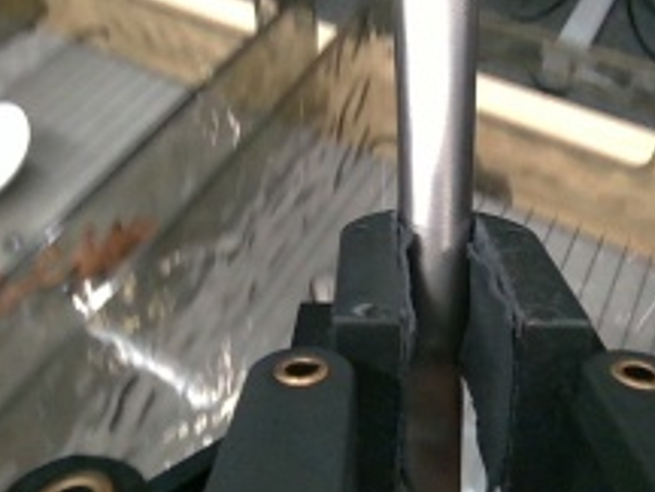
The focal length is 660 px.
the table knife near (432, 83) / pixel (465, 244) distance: 2 centimetres
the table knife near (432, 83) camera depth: 8 centimetres
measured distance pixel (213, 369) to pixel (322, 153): 9 centimetres
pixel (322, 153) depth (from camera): 26 centimetres
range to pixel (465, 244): 8 centimetres
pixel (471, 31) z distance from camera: 8 centimetres
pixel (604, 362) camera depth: 7 centimetres
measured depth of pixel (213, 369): 24 centimetres
